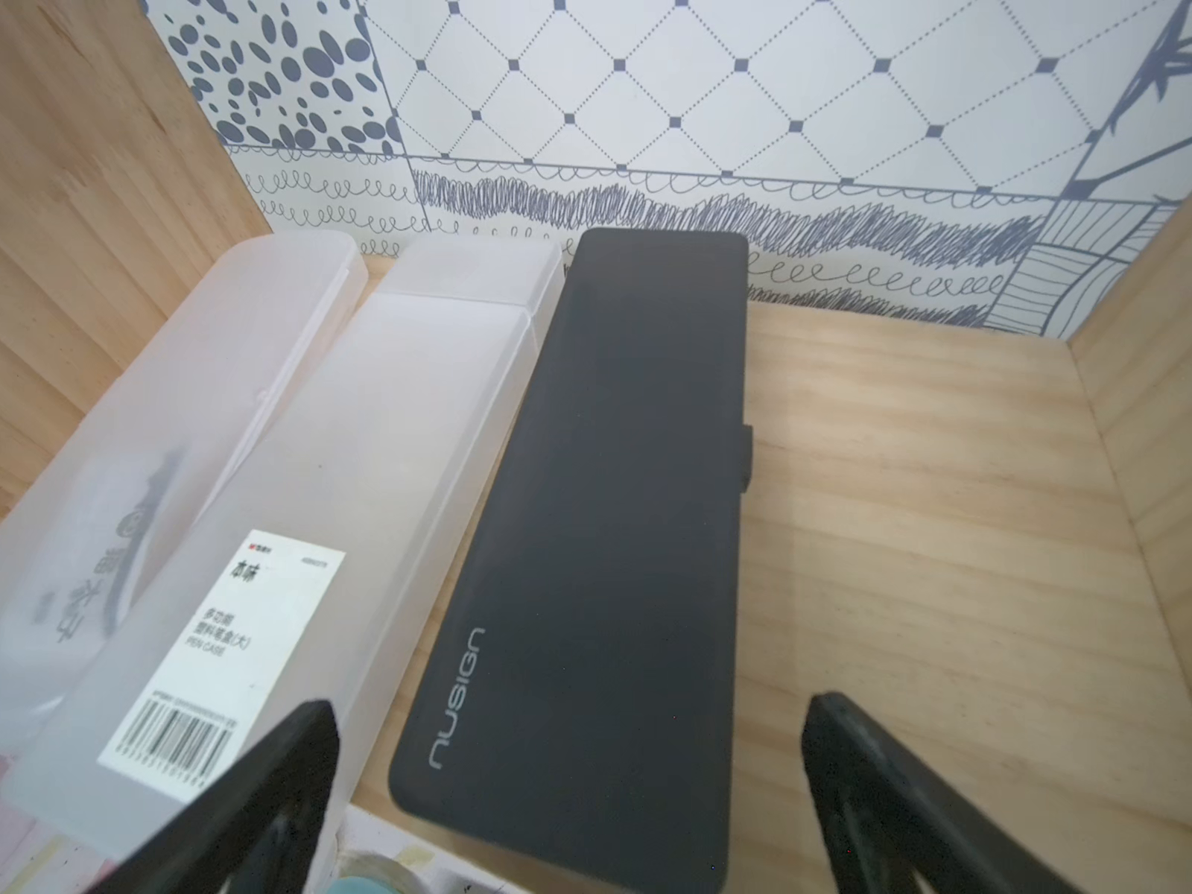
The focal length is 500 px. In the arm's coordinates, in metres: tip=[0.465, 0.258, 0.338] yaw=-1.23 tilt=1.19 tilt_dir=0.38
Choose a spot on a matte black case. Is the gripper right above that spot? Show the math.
Matte black case: pixel (574, 690)
Going straight down, the gripper lands at: (572, 735)
Gap right in the image ~ 0.001 m
Gap up in the image ~ 0.008 m
Image right, in the arm's axes = (cos(yaw), sin(yaw)) = (cos(-1.23), sin(-1.23)) = (0.334, -0.942)
Image up, in the arm's axes = (-sin(yaw), cos(yaw)) = (0.942, 0.334)
Move = gap right * image right + gap up * image up = 0.001 * (0.334, -0.942) + 0.008 * (0.942, 0.334) = (0.008, 0.002) m
Goal = tip + move = (0.465, 0.258) + (0.008, 0.002) = (0.473, 0.260) m
Distance to move = sqrt(0.008**2 + 0.002**2) = 0.008 m
Lined up (within 0.02 m)? 0.008 < 0.02, so yes
